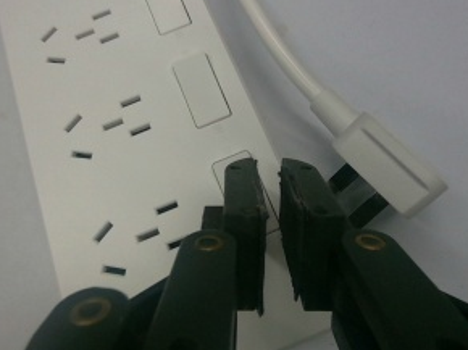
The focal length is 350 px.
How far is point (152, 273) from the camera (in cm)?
11.6
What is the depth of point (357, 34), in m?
0.159
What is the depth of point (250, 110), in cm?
12.6
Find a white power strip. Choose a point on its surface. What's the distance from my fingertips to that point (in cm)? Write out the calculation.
Where the fingertips would meet: pixel (264, 187), depth ~ 11.2 cm
White power strip: pixel (141, 120), depth ~ 13.0 cm
Forward = object depth - fingertip depth = 13.0 - 11.2 = 1.8 cm
Right of the fingertips ~ -4.4 cm
Down from the fingertips ~ -2.4 cm
Straight-line distance = sqrt(forward**2 + right**2 + down**2) = sqrt(1.8**2 + (-4.4)**2 + (-2.4)**2) = 5.3 cm
